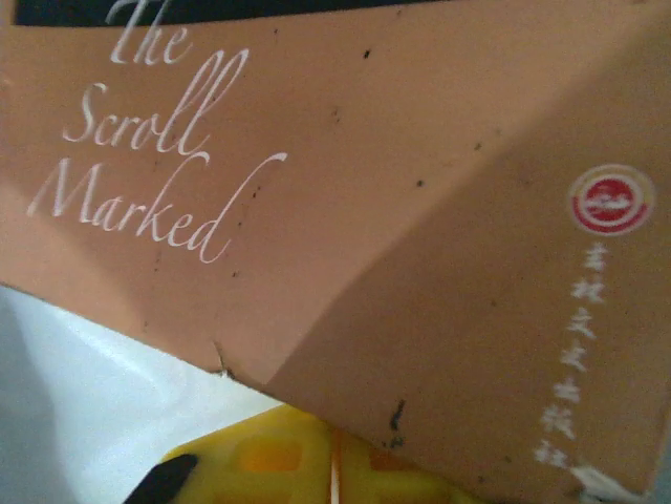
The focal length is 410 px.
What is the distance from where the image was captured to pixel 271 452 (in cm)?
6.6

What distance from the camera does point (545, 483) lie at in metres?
0.056

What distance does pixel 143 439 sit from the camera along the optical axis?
0.133 meters

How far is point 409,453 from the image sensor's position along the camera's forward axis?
6.2 cm

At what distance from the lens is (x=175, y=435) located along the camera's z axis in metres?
0.127

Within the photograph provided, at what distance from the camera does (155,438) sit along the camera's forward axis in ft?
0.429

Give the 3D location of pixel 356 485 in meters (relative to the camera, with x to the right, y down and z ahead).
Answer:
(0.003, 0.033, 0.058)

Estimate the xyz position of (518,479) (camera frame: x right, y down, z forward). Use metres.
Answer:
(0.025, 0.031, 0.057)

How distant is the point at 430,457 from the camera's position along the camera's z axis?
6.0cm

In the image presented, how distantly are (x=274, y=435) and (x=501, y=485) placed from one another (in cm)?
3.6

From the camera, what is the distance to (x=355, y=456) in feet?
0.210

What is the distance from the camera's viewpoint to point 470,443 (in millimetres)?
58

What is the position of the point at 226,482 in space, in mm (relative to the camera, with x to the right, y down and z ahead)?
(-16, 32, 59)
